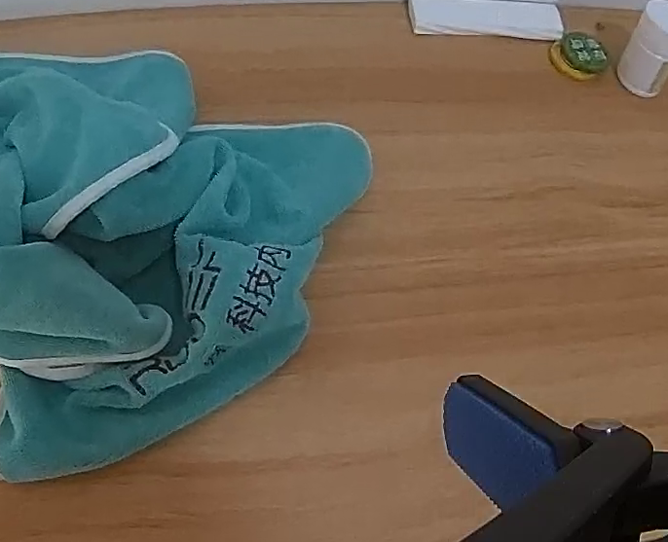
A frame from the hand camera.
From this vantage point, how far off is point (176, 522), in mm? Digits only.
343

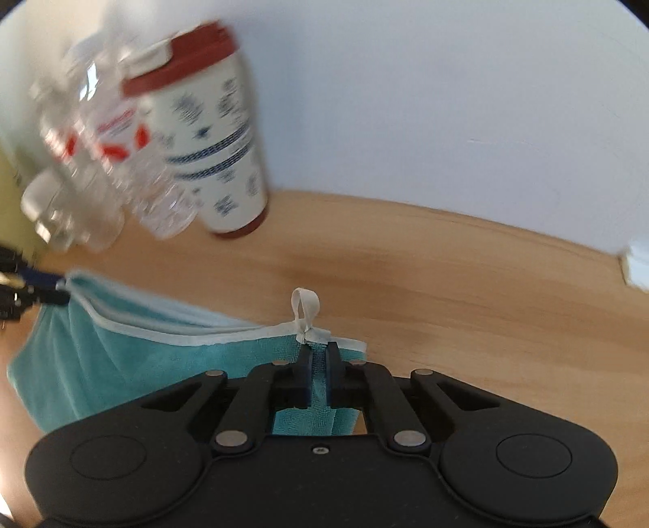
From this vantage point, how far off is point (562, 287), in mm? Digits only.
213

